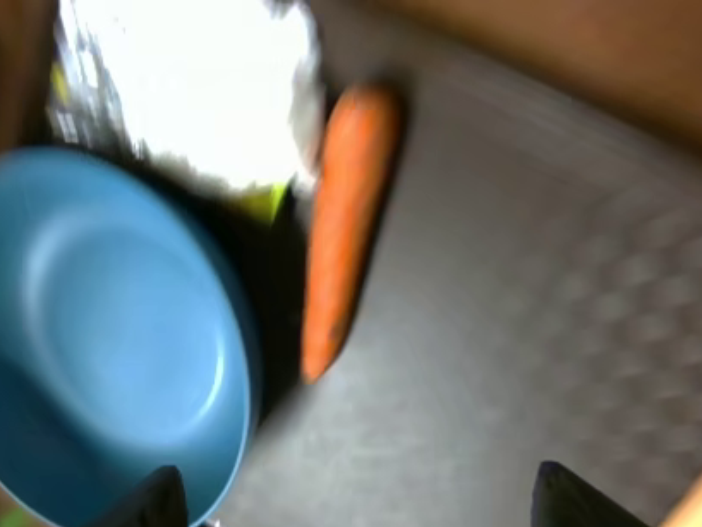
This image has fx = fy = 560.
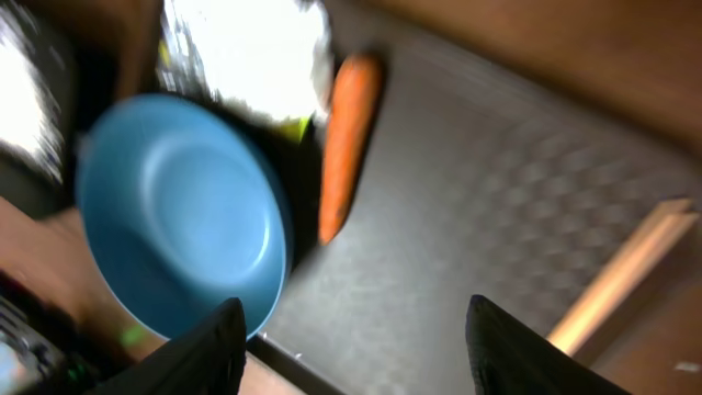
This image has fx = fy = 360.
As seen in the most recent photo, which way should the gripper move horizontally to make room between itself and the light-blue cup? Right
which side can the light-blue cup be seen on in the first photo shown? Left
